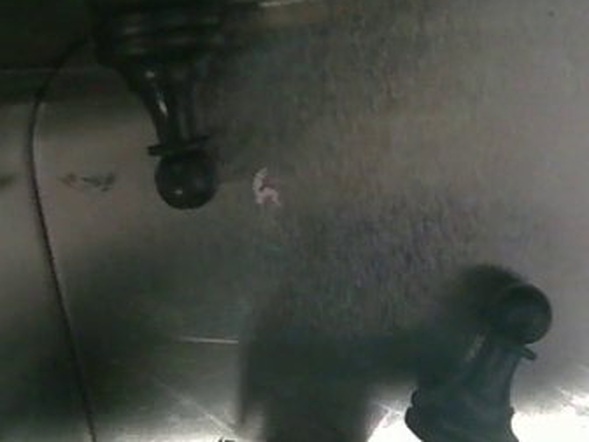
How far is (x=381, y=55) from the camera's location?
0.298 ft

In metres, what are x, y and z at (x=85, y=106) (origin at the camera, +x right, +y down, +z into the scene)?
(-0.029, -0.016, 0.097)

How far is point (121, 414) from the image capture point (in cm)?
10.7

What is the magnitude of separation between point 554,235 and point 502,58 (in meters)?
0.025

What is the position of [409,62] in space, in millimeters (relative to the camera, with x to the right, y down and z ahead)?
(15, -21, 90)

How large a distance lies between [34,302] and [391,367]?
2.06 inches

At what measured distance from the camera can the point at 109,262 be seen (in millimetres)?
102

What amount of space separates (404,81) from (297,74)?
1.4 centimetres

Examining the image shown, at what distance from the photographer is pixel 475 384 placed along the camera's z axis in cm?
9.5

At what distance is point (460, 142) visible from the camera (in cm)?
9.2

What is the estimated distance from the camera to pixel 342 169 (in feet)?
0.311

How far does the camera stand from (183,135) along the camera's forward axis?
3.37 inches

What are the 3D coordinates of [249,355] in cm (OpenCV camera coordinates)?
(-0.7, 2.0, 10.3)

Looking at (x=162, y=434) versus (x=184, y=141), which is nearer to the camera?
(x=184, y=141)

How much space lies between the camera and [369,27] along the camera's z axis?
9.0 cm

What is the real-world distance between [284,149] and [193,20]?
0.074 ft

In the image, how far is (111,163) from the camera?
0.099 metres

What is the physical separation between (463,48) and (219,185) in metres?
0.038

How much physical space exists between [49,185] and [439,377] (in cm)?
6.3
